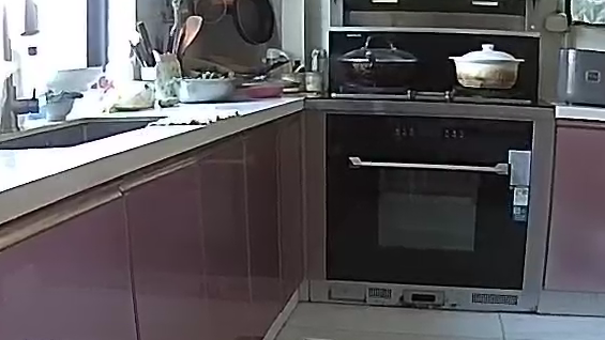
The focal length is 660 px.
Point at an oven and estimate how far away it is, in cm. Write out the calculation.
Location: (428, 197)
Endpoints: (312, 199), (547, 209)
Size in pixels = √((547 - 312)² + (209 - 199)²) = 235 px
Physical size ≈ 87.6 cm
Distance from the camera = focal length · physical size / size in pixels = 660 · 87.6 / 235 = 246.0 cm
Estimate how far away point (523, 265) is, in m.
2.42
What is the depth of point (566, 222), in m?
2.33
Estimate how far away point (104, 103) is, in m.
1.84
